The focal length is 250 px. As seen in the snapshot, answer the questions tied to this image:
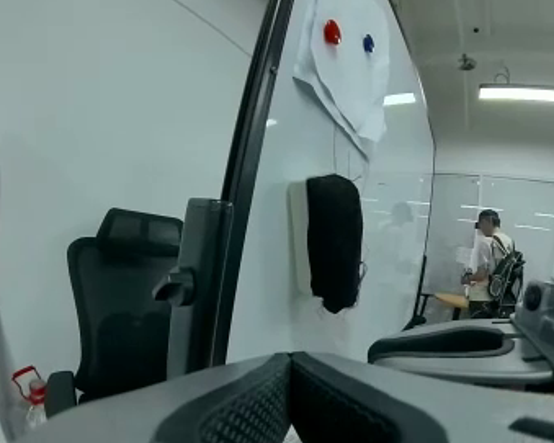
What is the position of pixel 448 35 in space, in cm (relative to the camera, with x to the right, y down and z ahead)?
(196.4, -220.4, 213.4)

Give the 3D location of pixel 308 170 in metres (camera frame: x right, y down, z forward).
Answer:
(0.030, -0.049, 0.235)

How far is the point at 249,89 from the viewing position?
174 millimetres

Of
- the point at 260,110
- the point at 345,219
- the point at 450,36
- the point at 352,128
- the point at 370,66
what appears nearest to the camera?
the point at 260,110

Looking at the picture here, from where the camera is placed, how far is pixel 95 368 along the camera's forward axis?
2.229 ft

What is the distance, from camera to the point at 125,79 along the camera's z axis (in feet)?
2.780

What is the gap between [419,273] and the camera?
1036mm

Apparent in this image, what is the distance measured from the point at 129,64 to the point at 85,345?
3.598ft

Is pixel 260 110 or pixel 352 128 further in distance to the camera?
pixel 352 128

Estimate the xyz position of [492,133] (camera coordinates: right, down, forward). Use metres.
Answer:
(3.045, -1.299, 2.731)

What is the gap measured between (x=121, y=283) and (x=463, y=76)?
154.50 inches

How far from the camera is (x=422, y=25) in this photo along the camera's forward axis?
218.3cm

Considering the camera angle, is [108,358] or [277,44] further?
[108,358]

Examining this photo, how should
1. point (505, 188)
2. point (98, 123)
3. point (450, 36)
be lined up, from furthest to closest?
point (505, 188) → point (450, 36) → point (98, 123)

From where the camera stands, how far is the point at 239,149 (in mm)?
170

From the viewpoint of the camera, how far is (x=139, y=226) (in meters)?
0.860

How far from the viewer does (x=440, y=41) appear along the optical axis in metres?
2.242

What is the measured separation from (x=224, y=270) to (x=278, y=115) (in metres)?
0.130

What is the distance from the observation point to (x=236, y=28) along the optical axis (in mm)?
1242

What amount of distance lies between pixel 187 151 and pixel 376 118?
993 mm

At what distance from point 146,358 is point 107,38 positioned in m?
1.272

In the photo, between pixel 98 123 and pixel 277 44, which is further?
pixel 98 123

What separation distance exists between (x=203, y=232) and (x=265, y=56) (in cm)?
14.5
